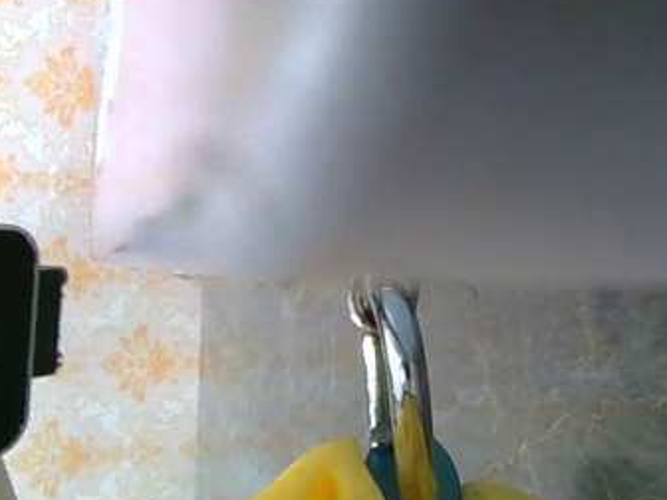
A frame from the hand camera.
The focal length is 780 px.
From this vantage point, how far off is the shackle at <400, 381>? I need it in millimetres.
About 89 mm.
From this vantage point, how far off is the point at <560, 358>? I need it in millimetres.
About 132 mm.
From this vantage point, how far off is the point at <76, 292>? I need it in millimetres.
About 614 mm.
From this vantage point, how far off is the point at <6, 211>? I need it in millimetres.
About 602 mm.
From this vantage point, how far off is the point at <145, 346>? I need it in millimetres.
About 630 mm.
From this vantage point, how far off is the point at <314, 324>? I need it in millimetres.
About 284 mm.
